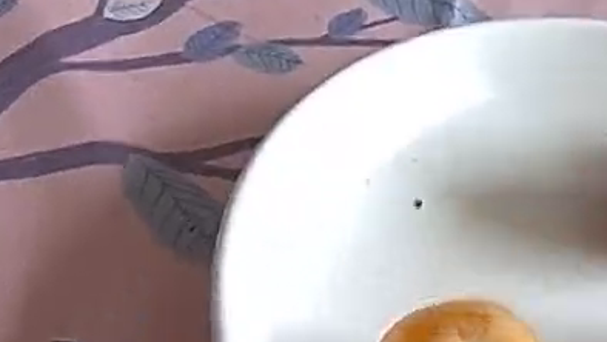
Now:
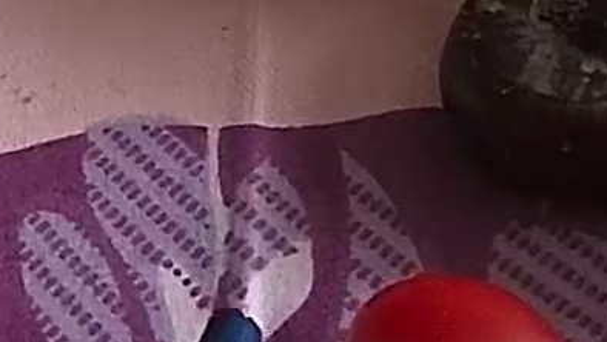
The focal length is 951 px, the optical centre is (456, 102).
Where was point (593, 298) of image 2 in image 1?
out of view
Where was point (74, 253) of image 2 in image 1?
out of view
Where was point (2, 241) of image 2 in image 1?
out of view
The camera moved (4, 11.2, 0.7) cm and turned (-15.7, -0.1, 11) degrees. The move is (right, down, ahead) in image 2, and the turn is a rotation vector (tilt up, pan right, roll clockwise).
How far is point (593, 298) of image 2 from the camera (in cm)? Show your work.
In image 1: out of view, so can't triangulate
Depth ≈ 13.6 cm
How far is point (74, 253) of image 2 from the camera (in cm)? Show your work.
In image 1: out of view, so can't triangulate
Depth ≈ 13.4 cm
